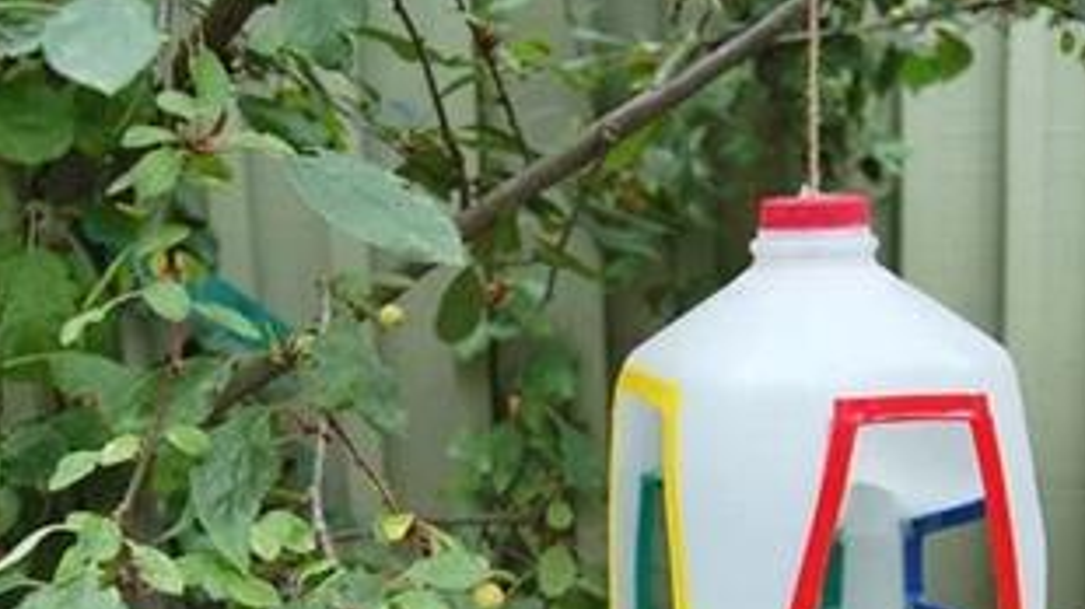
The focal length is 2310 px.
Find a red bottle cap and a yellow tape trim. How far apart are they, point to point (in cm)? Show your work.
Red bottle cap: at (817, 211), depth ≈ 83.9 cm
Yellow tape trim: at (680, 572), depth ≈ 84.1 cm
Difference across the image ≈ 14.0 cm
Depth difference = 84.1 − 83.9 = 0.2 cm
Distance = √(difference across the image² + depth difference²) = √(14.0² + 0.2²) = 14.0 cm
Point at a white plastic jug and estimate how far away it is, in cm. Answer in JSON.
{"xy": [820, 554], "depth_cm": 82.0}
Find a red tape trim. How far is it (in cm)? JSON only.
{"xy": [817, 572], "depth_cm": 82.1}
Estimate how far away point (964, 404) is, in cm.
82.8
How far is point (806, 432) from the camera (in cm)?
80.6
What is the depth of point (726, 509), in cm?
81.9
